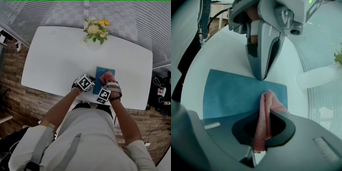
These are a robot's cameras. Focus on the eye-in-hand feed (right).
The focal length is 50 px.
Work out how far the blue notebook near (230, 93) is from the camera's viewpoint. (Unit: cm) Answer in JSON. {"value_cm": 9}
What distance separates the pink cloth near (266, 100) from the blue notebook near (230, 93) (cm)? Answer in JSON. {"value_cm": 8}
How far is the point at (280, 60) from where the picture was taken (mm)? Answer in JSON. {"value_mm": 201}
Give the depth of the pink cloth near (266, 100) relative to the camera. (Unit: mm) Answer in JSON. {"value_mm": 111}
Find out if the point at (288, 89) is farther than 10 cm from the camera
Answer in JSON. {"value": true}
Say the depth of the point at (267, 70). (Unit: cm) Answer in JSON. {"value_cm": 11}
